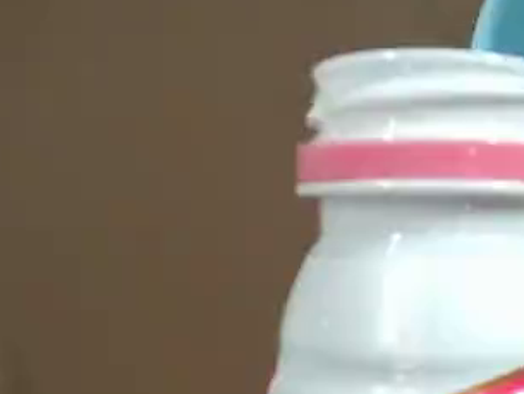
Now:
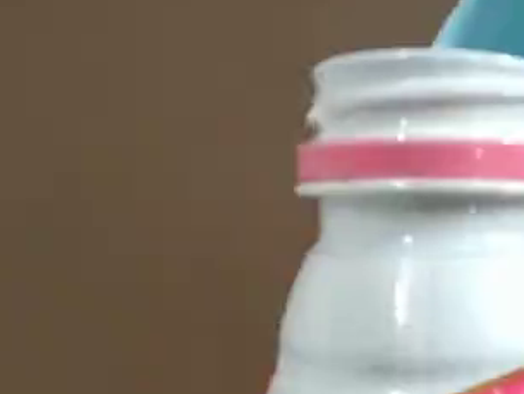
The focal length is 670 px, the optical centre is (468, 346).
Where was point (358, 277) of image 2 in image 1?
moved
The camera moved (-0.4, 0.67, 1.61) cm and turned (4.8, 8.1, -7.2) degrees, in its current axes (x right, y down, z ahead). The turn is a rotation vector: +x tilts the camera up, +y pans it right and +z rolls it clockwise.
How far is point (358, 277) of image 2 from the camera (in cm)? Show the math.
Match in image 1: it moved, so can't triangulate
Depth ≈ 9.0 cm
